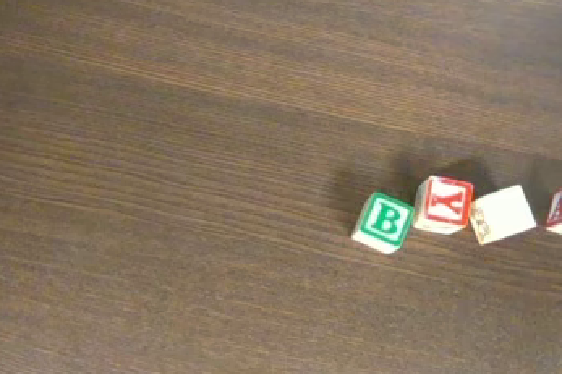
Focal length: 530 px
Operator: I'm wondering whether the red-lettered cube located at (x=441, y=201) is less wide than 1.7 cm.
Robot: no
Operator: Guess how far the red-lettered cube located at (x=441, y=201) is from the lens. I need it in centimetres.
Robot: The depth is 35.1 cm.
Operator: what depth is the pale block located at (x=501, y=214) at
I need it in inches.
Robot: Around 13.8 in.
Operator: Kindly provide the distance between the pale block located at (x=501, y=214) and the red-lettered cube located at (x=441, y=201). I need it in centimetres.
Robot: Around 4.1 cm, point to point.
